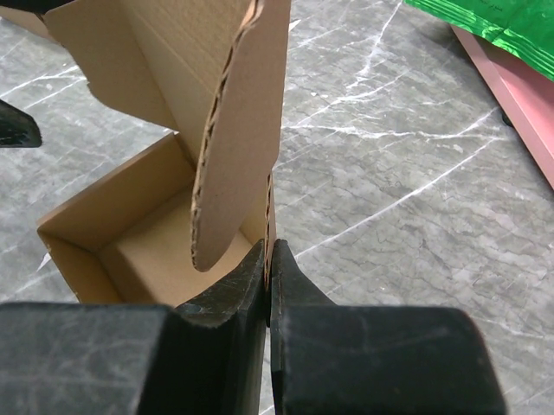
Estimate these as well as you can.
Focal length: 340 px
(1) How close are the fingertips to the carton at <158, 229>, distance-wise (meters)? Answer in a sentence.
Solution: The separation between the fingertips and the carton at <158, 229> measures 0.143 m.
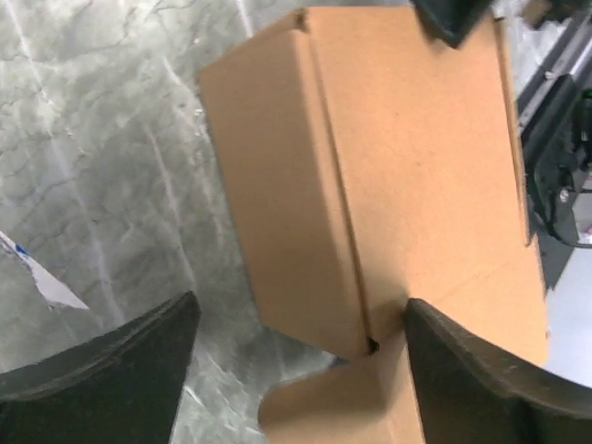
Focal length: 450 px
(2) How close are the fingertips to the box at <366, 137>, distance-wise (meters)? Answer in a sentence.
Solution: The separation between the fingertips and the box at <366, 137> measures 0.058 m.
